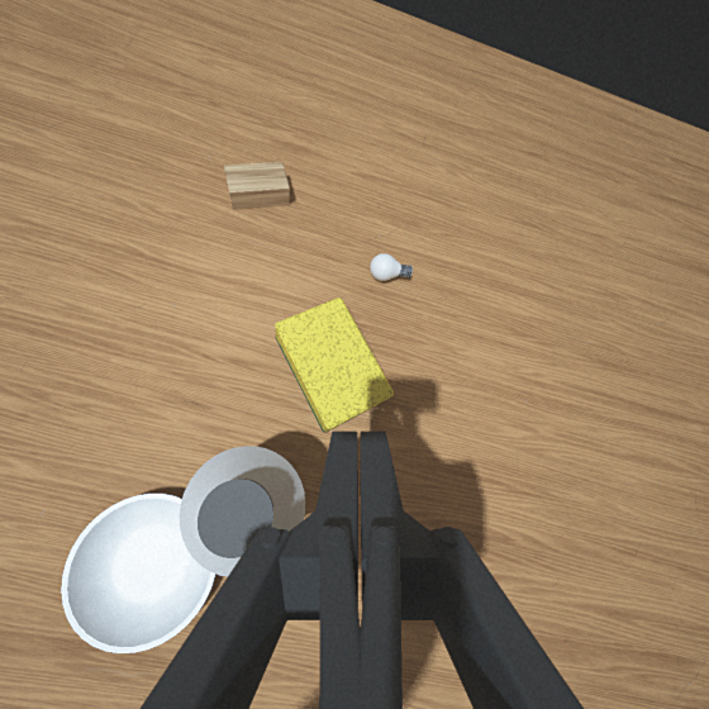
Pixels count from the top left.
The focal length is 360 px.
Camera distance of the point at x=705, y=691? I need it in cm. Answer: approx. 29.3 centimeters
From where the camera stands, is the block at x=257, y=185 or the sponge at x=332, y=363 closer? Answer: the sponge
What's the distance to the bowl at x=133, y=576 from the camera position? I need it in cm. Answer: approx. 24.0 centimeters
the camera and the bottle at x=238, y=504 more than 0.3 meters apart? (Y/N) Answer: N
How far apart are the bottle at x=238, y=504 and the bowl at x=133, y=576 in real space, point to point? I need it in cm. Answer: approx. 15.6 centimeters
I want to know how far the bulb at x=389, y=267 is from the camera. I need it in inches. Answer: approx. 12.9 inches
